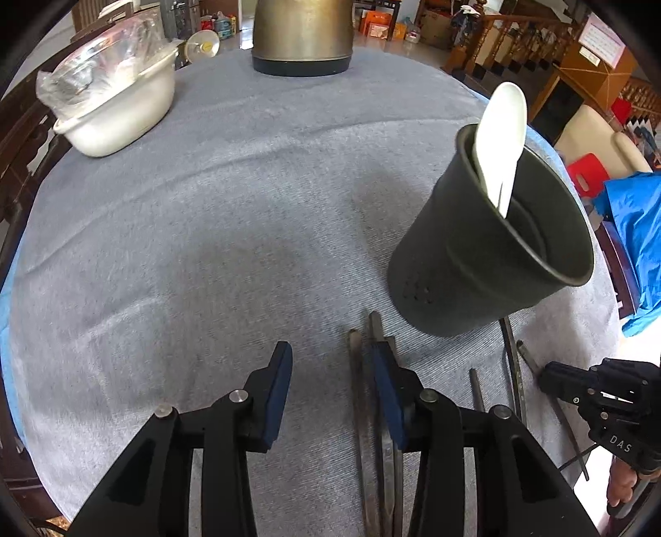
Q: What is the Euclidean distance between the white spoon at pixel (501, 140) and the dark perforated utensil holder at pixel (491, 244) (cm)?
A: 5.1 cm
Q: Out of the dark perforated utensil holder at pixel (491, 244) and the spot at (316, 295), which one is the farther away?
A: the spot at (316, 295)
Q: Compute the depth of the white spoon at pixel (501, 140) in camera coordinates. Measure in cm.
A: 7.7 cm
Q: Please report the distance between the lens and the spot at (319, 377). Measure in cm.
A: 13.3 cm
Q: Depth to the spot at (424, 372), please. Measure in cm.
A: 13.9 cm
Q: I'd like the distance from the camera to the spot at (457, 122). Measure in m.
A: 0.259 m
